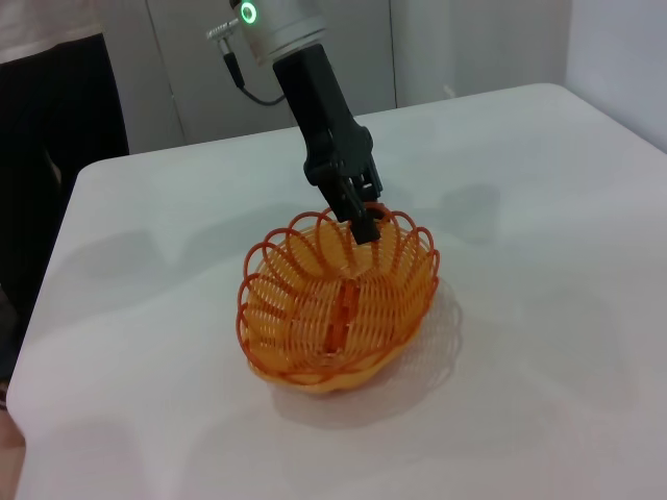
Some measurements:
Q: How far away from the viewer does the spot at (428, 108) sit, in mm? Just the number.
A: 797
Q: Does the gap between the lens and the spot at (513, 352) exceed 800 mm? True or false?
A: false
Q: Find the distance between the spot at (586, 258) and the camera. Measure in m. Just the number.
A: 0.517
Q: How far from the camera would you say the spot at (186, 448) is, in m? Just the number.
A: 0.392
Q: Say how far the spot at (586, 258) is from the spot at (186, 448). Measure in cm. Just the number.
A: 34.1
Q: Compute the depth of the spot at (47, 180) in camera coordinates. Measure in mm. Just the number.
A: 1350
